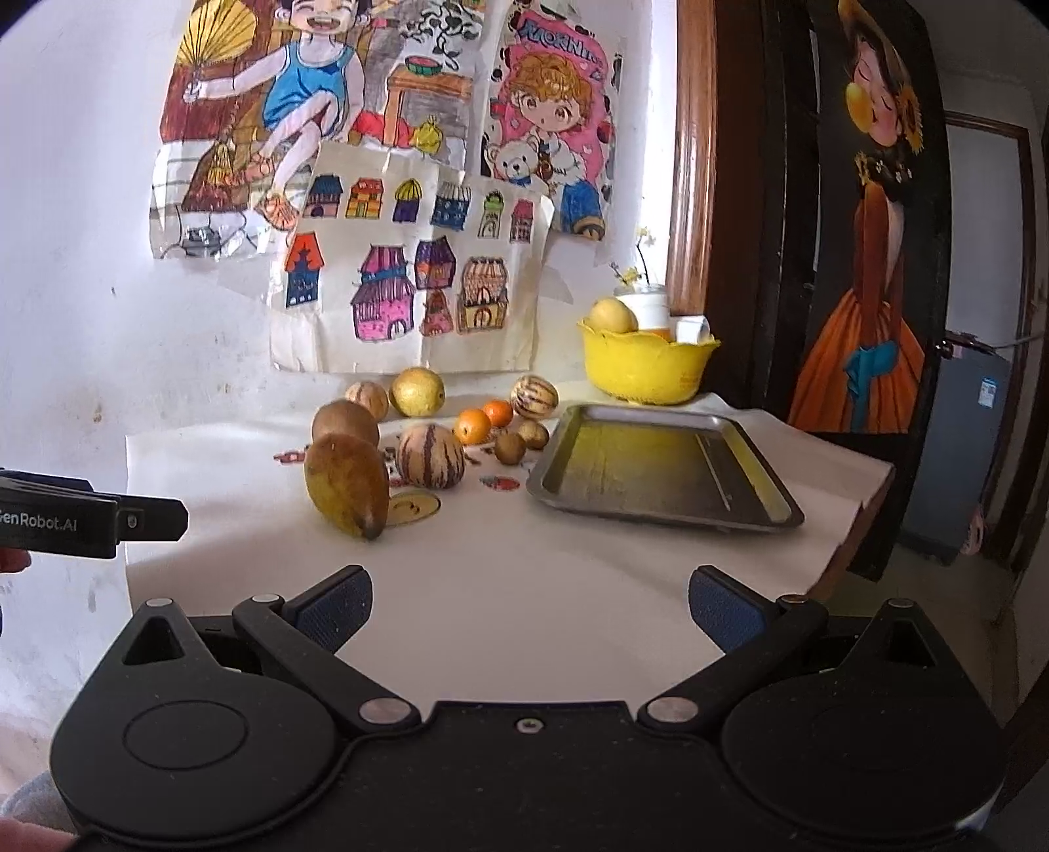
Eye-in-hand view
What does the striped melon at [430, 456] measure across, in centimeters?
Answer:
5.1 centimeters
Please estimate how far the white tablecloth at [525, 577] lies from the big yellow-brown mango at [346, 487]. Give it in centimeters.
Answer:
11.2 centimeters
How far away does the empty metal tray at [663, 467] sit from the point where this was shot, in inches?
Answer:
17.0 inches
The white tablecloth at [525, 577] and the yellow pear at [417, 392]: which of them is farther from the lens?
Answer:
The yellow pear
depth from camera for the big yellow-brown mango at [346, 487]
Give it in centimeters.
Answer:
26.4 centimeters
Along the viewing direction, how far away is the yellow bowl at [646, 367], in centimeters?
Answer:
61.9 centimeters
